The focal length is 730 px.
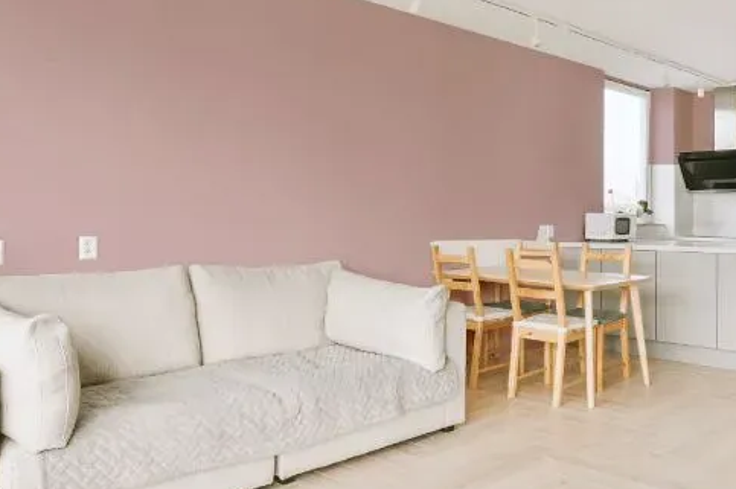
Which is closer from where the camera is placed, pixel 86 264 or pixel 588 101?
pixel 86 264

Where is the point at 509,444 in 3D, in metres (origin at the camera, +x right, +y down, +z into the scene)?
(0.67, 0.93, 3.35)

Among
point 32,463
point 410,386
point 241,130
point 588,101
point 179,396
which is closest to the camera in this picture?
point 32,463

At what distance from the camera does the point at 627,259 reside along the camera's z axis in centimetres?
415

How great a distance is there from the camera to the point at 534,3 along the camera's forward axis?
14.7 feet

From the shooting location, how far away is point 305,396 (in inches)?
117

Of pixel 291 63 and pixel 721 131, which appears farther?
pixel 721 131

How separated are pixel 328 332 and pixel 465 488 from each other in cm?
123

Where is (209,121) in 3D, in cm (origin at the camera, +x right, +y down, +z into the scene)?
(-79, -63, 383)

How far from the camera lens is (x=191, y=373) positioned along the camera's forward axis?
3193 millimetres

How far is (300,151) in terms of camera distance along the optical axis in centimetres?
419

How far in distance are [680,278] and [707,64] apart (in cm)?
222

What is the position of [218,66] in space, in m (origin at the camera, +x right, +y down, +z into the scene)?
(-0.75, -0.92, 3.86)

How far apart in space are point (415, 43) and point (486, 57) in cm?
74

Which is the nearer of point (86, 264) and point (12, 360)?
point (12, 360)

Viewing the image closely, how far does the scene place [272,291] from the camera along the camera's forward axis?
12.1 ft

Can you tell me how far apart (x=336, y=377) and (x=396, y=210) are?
68.8 inches

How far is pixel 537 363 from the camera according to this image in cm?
515

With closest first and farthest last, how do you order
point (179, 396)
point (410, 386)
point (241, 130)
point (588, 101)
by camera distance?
point (179, 396)
point (410, 386)
point (241, 130)
point (588, 101)

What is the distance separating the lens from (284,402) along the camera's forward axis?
9.55 feet

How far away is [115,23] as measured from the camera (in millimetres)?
3533

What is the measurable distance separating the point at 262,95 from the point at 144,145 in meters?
0.72

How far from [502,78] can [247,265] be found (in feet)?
8.43
